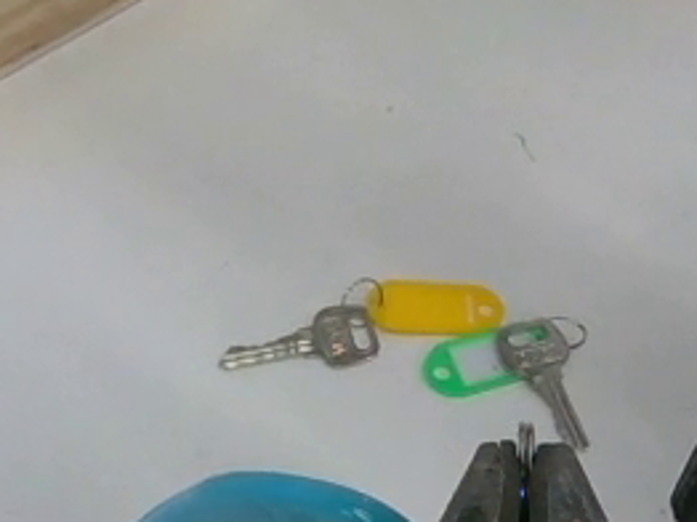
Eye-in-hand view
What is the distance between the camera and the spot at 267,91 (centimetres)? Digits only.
44.5

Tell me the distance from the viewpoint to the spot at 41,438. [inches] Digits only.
13.3

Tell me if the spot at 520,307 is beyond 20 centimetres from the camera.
yes

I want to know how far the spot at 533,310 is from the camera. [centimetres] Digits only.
37.3

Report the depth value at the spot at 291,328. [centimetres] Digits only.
36.6

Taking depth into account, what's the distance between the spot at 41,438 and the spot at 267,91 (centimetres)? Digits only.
17.5

